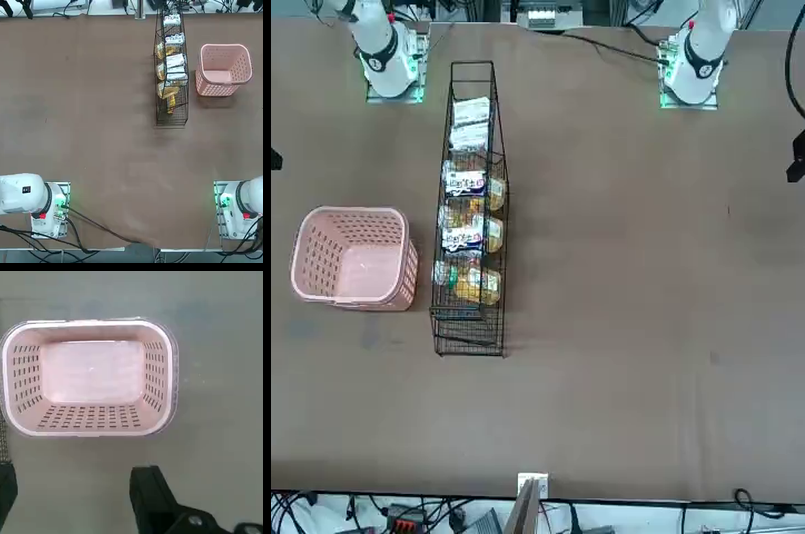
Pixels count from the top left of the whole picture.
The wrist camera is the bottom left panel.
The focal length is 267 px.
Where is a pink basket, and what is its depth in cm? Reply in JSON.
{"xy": [87, 426], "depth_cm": 49.4}
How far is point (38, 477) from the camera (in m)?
0.661
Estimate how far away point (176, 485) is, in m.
0.643
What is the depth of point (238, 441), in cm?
61.9
